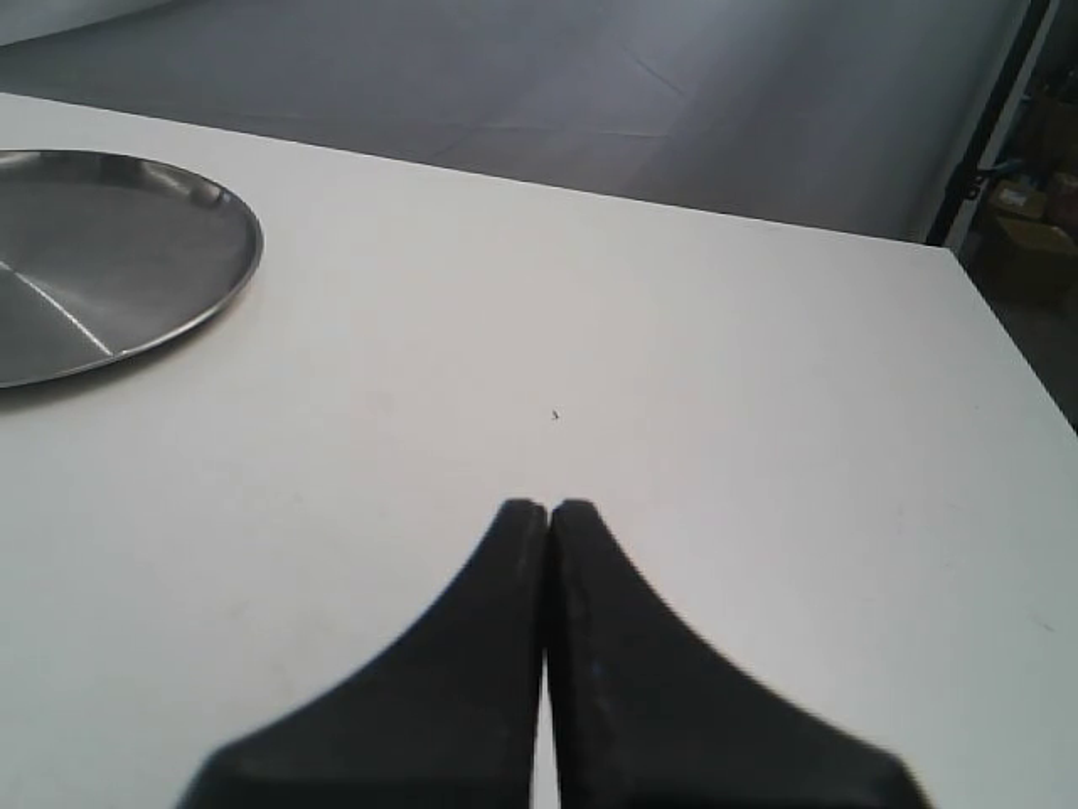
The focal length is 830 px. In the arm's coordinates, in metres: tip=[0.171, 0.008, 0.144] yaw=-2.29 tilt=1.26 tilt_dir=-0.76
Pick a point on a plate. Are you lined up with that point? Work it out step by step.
Plate: pixel (101, 253)
Where the gripper would land if lowered straight down: below the image
Gap right in the image ≈ -0.222 m
Gap up in the image ≈ 0.337 m
Image right, in the arm's axes = (cos(yaw), sin(yaw)) = (cos(-2.29), sin(-2.29)) = (-0.659, -0.752)
Image up, in the arm's axes = (-sin(yaw), cos(yaw)) = (0.752, -0.659)
Move = gap right × image right + gap up × image up = -0.222 × (-0.659, -0.752) + 0.337 × (0.752, -0.659) = (0.400, -0.055) m
Goal = tip + move = (0.171, 0.008) + (0.400, -0.055) = (0.571, -0.047) m
Length of the move = √(0.400² + (-0.055)²) = 0.404 m
Lined up (within 0.02 m)? 0.404 ≥ 0.02, so no
